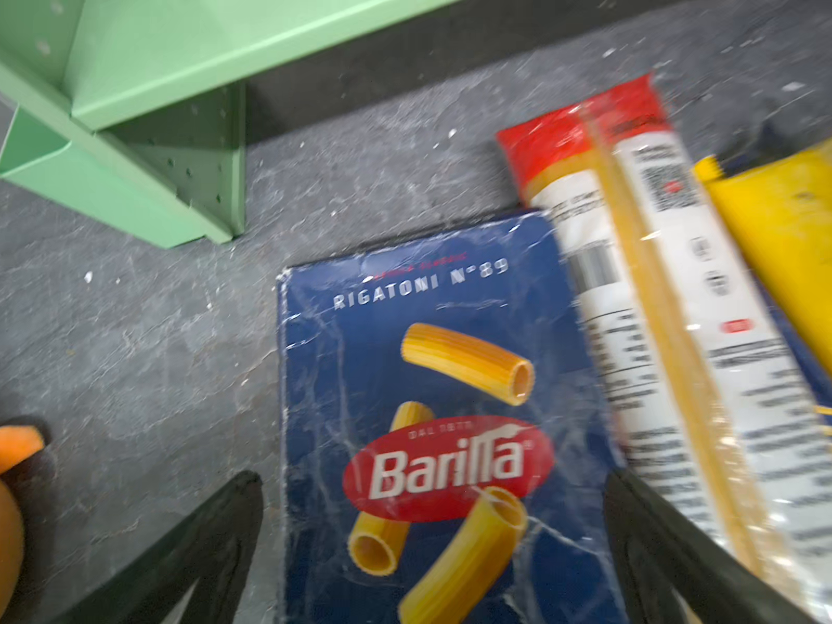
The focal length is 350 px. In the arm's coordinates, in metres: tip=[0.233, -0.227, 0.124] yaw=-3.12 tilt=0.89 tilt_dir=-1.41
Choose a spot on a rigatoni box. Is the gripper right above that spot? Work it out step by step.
Rigatoni box: at (436, 432)
Going straight down, the gripper lands at: (451, 485)
Offset right in the picture ≈ -0.006 m
Offset up in the picture ≈ 0.019 m
Picture right, in the arm's axes = (cos(yaw), sin(yaw)) = (cos(-3.12), sin(-3.12)) = (-1.000, -0.022)
Picture up, in the arm's axes = (-sin(yaw), cos(yaw)) = (0.022, -1.000)
Move = offset right * picture right + offset up * picture up = -0.006 * (-1.000, -0.022) + 0.019 * (0.022, -1.000) = (0.006, -0.019) m
New position = tip + move = (0.233, -0.227) + (0.006, -0.019) = (0.239, -0.246) m
Length of the move = sqrt(0.006^2 + (-0.019)^2) = 0.01992 m
Lined up (within 0.02 m)? 0.01992 < 0.02, so yes
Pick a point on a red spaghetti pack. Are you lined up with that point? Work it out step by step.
Red spaghetti pack: at (636, 302)
Going straight down, the gripper lands at: (451, 485)
Offset right in the picture ≈ 0.084 m
Offset up in the picture ≈ 0.067 m
Picture right, in the arm's axes = (cos(yaw), sin(yaw)) = (cos(-3.12), sin(-3.12)) = (-1.000, -0.022)
Picture up, in the arm's axes = (-sin(yaw), cos(yaw)) = (0.022, -1.000)
Move = offset right * picture right + offset up * picture up = 0.084 * (-1.000, -0.022) + 0.067 * (0.022, -1.000) = (-0.083, -0.069) m
New position = tip + move = (0.233, -0.227) + (-0.083, -0.069) = (0.150, -0.296) m
Length of the move = sqrt((-0.083)^2 + (-0.069)^2) = 0.108 m
Lined up (within 0.02 m)? 0.108 >= 0.02, so no
